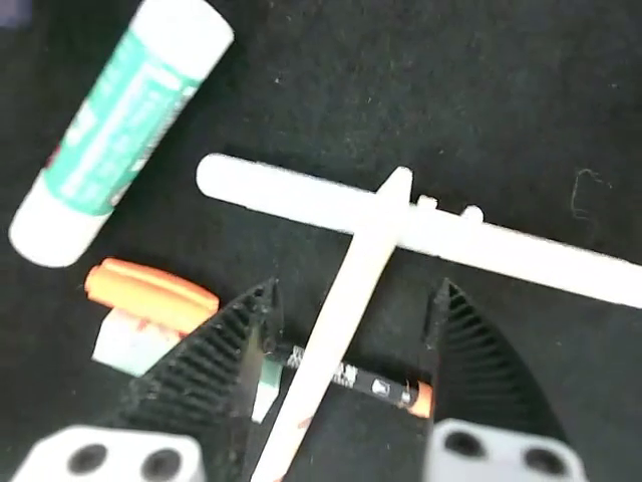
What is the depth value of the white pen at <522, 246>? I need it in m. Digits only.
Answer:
0.128
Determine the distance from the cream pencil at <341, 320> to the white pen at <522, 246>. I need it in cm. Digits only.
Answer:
5.5
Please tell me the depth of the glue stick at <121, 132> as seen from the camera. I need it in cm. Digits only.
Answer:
11.2
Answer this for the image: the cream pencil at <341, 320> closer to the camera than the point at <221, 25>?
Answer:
No
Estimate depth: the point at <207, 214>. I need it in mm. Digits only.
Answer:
140
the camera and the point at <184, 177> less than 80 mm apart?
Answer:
No
